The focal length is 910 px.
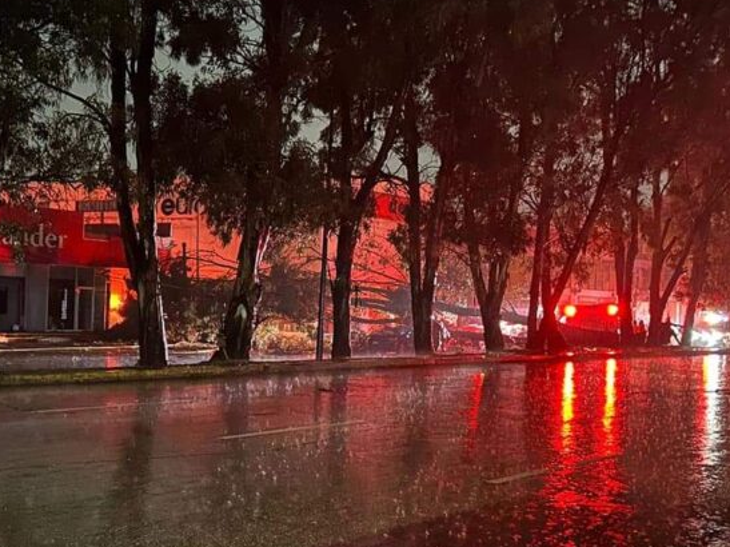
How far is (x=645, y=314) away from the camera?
76538 mm

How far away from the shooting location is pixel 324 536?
259 inches

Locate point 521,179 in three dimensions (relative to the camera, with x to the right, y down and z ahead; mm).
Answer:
(5040, -3033, 29521)

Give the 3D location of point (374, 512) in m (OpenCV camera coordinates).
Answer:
(0.08, 1.94, 7.32)

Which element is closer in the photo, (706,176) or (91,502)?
(91,502)

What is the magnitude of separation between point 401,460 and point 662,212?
3549 centimetres

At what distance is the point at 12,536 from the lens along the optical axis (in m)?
6.40

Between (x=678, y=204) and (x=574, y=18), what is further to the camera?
(x=678, y=204)

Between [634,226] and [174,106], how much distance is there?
75.5 feet

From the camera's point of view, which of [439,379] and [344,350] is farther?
[344,350]

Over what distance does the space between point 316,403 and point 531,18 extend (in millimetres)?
12349

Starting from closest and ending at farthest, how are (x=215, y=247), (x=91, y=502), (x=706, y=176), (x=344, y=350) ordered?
(x=91, y=502)
(x=344, y=350)
(x=706, y=176)
(x=215, y=247)

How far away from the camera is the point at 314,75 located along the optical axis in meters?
23.2

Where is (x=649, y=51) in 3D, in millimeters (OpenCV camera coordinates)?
(9406, -7347, 30418)

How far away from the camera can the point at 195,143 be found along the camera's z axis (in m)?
20.1

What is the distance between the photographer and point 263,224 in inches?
853

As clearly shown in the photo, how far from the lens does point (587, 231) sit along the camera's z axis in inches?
1266

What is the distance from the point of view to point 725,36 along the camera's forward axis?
30.2 meters

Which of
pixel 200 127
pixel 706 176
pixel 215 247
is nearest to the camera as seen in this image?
pixel 200 127

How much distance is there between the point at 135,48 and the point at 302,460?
1198cm

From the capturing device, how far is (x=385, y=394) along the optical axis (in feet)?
56.7

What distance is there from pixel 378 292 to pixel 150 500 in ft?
131

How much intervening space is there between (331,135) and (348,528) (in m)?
19.2
